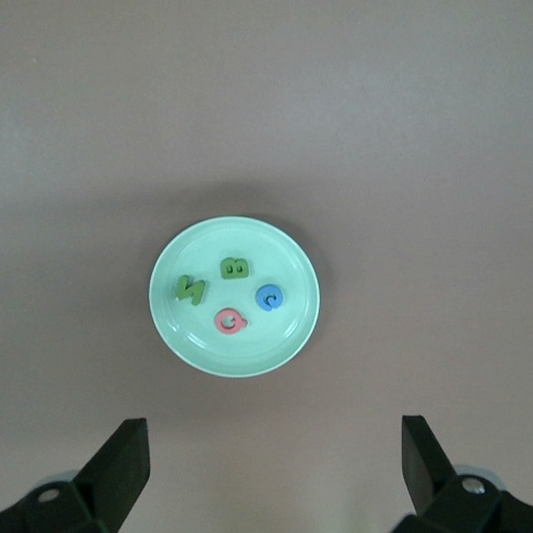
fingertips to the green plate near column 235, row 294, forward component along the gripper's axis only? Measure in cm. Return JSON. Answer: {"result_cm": 36.1}
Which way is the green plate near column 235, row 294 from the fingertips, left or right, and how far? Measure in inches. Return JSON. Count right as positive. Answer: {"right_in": -2.7}
